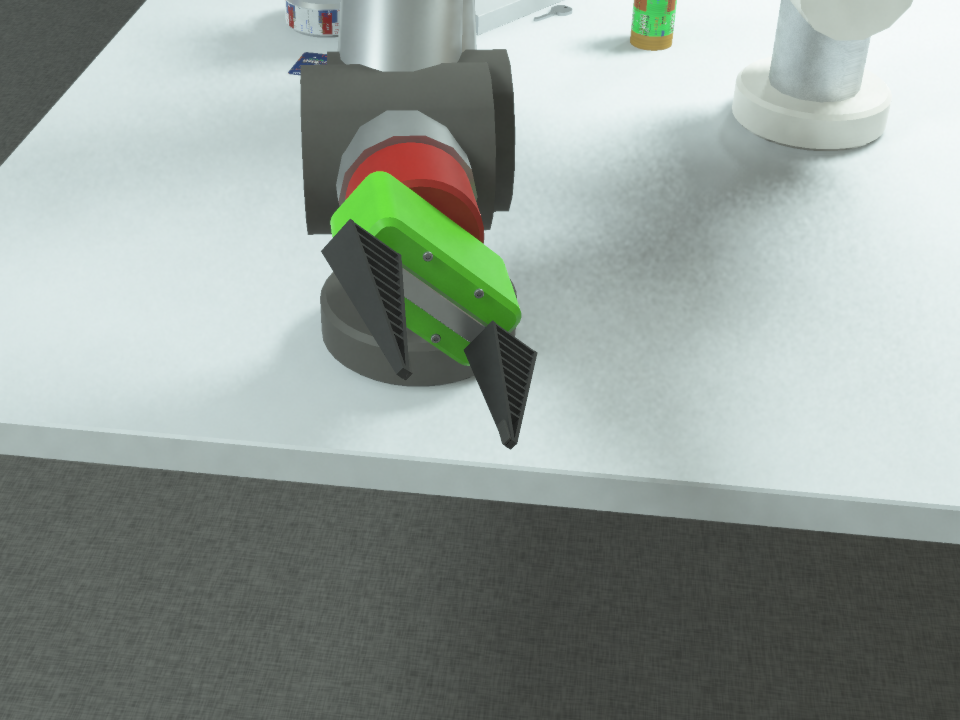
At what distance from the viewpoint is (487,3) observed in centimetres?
139.2

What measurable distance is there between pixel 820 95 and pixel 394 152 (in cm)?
57.7

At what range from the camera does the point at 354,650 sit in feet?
5.392

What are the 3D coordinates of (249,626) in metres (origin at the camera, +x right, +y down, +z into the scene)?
(-0.287, 0.332, 1.671)

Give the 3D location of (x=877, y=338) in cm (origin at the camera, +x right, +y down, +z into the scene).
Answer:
(27.9, -1.5, 94.2)

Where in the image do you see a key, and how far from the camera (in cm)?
(556, 11), 142.5 cm

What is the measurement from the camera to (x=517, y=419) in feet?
2.027

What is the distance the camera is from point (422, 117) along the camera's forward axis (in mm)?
762

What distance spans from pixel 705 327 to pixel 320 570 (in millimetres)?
935

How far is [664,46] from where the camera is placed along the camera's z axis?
1.354m

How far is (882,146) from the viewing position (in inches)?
46.82

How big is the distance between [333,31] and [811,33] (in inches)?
18.93

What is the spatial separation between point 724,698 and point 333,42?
2.883ft

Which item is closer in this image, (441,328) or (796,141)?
(441,328)

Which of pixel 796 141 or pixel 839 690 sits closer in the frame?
pixel 796 141

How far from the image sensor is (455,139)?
2.523 feet

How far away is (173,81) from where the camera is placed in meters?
1.265

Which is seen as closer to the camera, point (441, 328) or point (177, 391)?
point (441, 328)
